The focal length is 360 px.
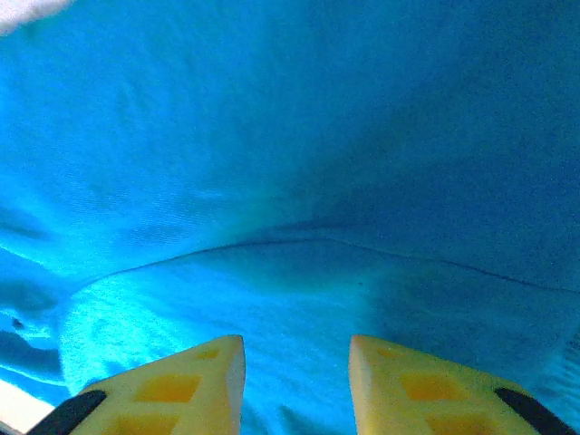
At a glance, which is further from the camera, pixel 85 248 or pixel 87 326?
pixel 87 326

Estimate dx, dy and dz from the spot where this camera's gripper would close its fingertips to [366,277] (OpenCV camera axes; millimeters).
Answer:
(19, -19, 5)

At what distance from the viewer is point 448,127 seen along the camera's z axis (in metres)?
0.075

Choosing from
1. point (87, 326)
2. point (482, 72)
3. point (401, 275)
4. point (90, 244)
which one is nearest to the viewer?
point (482, 72)

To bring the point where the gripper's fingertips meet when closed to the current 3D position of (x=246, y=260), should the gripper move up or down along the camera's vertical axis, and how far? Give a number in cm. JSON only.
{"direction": "up", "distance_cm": 2.2}

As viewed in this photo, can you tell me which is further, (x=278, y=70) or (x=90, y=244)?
(x=90, y=244)

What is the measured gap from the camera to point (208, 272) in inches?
4.69

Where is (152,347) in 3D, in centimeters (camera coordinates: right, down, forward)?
(-5.9, 5.4, 15.1)

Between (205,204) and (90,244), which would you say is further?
(90,244)

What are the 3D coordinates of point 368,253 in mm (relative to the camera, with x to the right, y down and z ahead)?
(21, 9, 95)

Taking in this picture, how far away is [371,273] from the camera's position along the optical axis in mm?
97

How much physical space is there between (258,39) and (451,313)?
0.083 metres

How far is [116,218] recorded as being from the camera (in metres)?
0.120

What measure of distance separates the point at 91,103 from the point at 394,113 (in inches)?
3.57

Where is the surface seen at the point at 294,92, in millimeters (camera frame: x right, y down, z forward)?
(1, -30, 84)

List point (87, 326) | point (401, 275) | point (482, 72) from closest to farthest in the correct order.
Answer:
point (482, 72), point (401, 275), point (87, 326)

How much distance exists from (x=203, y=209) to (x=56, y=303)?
109 millimetres

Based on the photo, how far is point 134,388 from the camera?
2.56 inches

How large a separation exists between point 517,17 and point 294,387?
126 mm

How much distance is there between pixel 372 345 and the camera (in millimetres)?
82

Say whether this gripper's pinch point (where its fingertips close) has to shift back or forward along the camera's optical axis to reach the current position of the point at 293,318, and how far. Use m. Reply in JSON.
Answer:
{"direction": "forward", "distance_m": 0.024}

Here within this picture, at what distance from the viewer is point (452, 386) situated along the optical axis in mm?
67

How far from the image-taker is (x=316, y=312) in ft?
0.364

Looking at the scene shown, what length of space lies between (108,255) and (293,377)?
0.082 metres

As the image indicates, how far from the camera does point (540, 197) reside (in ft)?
0.240

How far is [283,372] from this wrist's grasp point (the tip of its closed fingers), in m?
0.043
